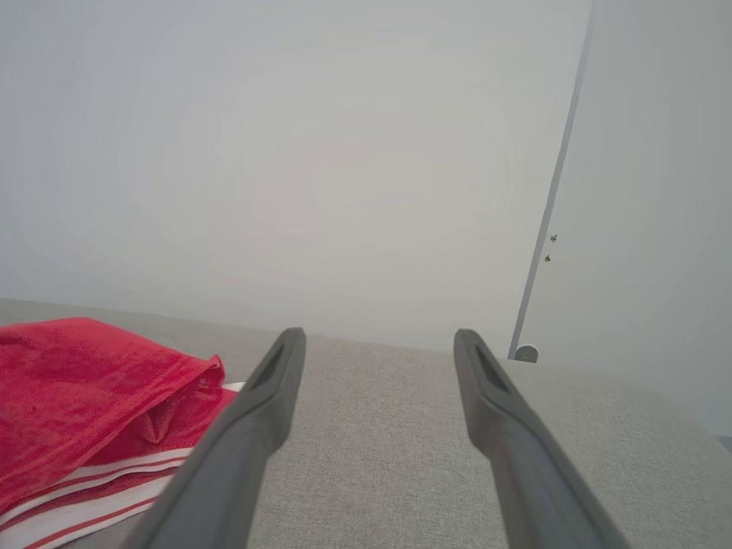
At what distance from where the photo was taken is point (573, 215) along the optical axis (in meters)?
0.626

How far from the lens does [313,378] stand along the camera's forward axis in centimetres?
38.5

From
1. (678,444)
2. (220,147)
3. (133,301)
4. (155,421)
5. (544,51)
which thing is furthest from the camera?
(133,301)

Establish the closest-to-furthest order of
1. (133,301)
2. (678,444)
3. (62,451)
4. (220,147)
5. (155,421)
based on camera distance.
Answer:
1. (62,451)
2. (155,421)
3. (678,444)
4. (220,147)
5. (133,301)

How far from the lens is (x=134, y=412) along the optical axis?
235mm

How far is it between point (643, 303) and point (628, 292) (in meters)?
0.036

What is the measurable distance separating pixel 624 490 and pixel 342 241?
0.499 meters

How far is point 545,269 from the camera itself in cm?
66.3

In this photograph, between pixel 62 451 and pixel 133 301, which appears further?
pixel 133 301

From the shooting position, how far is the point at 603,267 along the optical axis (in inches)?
25.48

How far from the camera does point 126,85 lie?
0.611 metres

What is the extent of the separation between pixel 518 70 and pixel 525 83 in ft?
0.066

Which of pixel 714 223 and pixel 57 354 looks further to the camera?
pixel 714 223

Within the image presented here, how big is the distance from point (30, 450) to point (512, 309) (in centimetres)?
63.1

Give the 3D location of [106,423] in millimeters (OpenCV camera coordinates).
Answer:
(-157, 90, 221)

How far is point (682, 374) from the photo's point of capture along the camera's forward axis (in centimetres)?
68.6

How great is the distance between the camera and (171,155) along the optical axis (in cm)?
63.5

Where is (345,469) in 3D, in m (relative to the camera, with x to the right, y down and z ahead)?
(-0.015, 0.148, 0.274)

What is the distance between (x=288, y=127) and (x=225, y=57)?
132 millimetres

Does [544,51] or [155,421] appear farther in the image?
[544,51]

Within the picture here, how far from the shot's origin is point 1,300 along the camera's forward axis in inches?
22.26

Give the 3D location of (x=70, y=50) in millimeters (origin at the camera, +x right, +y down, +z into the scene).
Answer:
(-464, -351, 606)

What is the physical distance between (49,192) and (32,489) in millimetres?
668
